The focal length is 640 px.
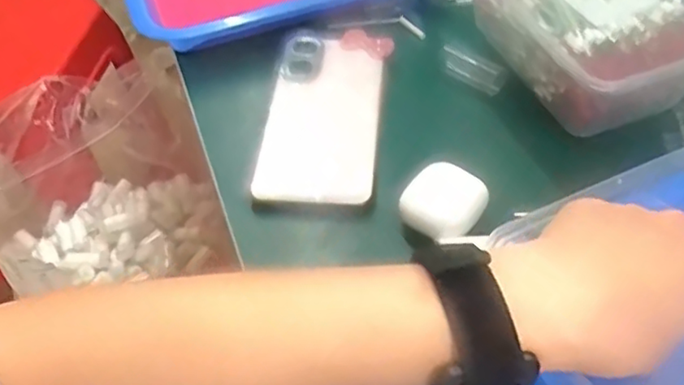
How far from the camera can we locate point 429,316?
0.732ft

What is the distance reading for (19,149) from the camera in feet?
2.821

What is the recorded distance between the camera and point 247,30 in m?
0.520

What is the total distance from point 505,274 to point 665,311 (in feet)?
0.216

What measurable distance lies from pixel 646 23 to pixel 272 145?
246 millimetres

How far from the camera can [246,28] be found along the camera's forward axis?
51.8 cm

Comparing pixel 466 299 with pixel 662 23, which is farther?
pixel 662 23

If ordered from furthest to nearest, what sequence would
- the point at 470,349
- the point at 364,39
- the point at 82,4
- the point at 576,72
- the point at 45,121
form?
the point at 82,4
the point at 45,121
the point at 364,39
the point at 576,72
the point at 470,349

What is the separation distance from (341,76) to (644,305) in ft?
0.971

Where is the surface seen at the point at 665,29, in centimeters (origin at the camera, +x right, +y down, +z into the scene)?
(19.8, -9.9, 38.9)

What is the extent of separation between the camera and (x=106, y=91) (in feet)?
3.348

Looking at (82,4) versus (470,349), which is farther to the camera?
(82,4)

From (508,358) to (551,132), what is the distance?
26.1cm

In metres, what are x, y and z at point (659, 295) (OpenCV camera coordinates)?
(0.117, 0.038, 0.235)

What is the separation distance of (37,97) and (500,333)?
0.844 meters

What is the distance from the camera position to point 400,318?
22.4cm

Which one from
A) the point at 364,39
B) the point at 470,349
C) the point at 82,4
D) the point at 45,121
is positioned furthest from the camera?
the point at 82,4

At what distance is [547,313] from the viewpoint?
0.732 feet

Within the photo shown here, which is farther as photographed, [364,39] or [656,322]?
[364,39]

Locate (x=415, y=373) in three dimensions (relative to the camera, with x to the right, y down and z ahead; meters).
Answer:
(0.026, 0.064, 0.224)

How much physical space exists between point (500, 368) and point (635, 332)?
56 mm

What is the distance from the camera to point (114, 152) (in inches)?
40.11

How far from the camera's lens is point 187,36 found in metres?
0.496
